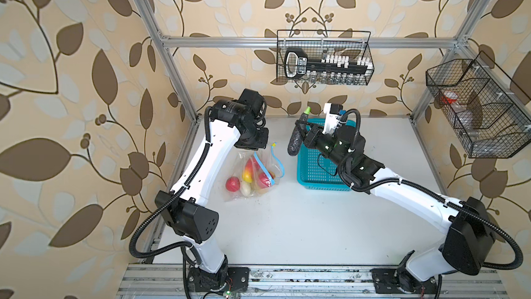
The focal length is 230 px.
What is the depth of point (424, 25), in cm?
90.1
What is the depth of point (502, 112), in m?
0.709
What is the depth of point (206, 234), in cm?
49.5
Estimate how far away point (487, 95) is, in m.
0.765
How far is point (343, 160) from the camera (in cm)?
57.4
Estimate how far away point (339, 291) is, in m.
0.738
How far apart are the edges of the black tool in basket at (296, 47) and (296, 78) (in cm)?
11.6
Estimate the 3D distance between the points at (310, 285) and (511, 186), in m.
0.708
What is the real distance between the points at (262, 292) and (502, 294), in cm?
76.4
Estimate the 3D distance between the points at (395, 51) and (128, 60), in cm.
101.6
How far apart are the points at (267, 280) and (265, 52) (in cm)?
86.4
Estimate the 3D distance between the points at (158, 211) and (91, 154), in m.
0.386
